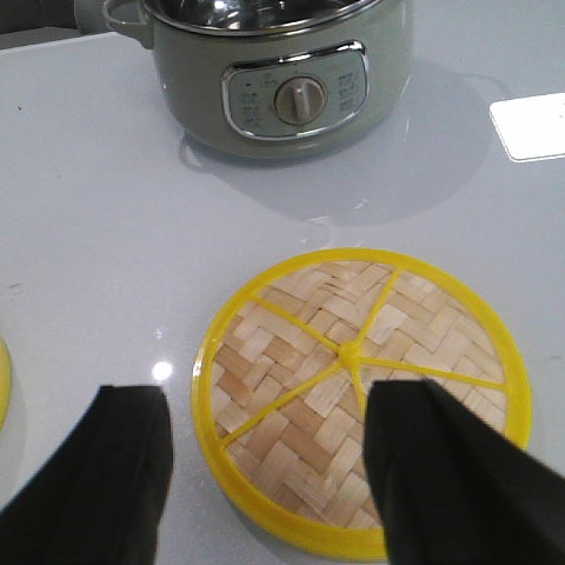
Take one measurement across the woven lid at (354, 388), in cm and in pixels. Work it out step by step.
Real size ≈ 22.1 cm
Edge pixels: (225, 491), (474, 294)
Size in pixels = √((474 − 225)² + (491 − 294)²) = 318 px
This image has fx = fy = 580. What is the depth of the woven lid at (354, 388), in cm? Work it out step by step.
Depth = focal length × real size ÷ size in pixels = 580 × 22.1 ÷ 318 = 40.3 cm
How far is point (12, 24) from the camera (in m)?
1.31
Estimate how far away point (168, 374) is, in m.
0.44
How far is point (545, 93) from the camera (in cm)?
57.3
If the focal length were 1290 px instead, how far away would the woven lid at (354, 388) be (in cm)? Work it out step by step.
Depth = focal length × real size ÷ size in pixels = 1290 × 22.1 ÷ 318 = 89.7 cm
